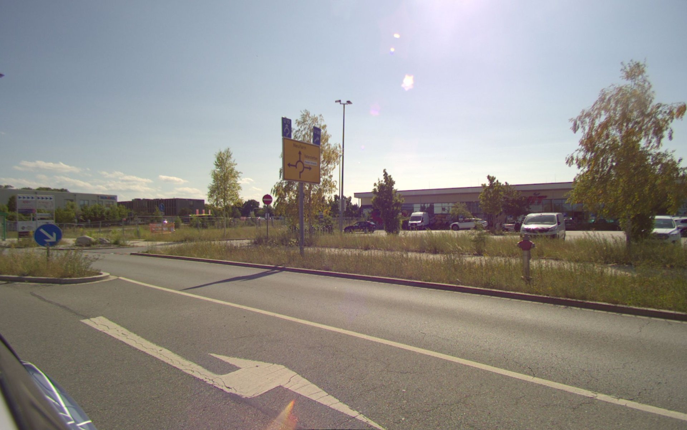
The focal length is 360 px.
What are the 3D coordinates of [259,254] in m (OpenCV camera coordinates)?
(-2.98, 1.51, 13.48)

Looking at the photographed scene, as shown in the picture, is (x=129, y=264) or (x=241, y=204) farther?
(x=241, y=204)

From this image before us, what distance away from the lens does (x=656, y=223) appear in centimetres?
1599

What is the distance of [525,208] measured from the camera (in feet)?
184

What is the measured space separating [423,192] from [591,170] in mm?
47135

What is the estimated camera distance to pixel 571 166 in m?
12.9

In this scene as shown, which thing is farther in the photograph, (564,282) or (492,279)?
(492,279)

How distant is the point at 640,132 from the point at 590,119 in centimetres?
154

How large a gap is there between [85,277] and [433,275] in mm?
8314

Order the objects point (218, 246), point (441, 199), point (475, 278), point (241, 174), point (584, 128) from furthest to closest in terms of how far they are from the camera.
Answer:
point (441, 199) → point (241, 174) → point (218, 246) → point (584, 128) → point (475, 278)

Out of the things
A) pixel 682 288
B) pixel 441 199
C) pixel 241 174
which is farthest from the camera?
pixel 441 199

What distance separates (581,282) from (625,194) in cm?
718

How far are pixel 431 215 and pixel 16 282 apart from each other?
196ft

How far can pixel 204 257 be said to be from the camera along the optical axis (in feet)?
45.7

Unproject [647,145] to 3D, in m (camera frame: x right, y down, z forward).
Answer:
(9.49, -2.04, 10.97)

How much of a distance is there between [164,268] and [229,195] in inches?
630

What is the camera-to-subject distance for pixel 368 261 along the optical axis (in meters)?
10.1

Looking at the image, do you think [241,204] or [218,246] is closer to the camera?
[218,246]

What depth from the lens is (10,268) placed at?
8.92 metres

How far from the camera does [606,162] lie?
463 inches

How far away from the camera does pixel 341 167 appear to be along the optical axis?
89.2ft

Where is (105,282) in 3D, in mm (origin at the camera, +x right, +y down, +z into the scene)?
(-5395, 1549, 8269)

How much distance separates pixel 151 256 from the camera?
1512 cm
